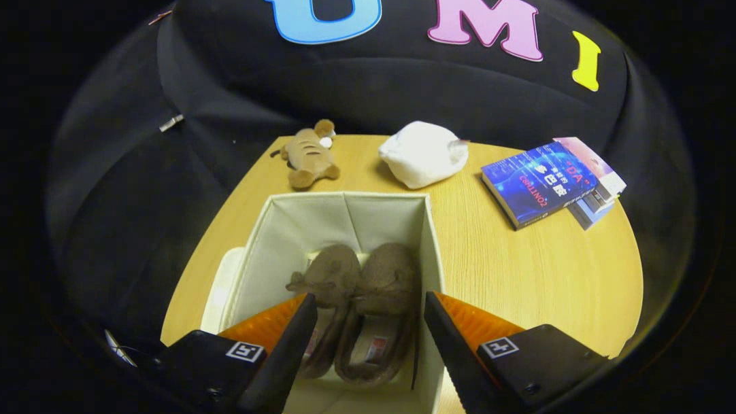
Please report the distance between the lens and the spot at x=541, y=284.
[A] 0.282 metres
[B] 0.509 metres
A
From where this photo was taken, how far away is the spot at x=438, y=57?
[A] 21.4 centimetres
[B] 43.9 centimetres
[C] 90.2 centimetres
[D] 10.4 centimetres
B
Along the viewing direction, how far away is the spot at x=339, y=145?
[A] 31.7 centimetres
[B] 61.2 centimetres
B
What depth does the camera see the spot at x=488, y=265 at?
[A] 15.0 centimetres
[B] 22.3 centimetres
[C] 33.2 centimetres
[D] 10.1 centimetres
C
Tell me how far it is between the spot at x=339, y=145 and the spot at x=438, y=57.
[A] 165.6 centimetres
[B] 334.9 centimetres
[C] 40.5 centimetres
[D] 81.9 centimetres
C
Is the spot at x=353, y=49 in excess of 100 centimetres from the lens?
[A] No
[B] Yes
A
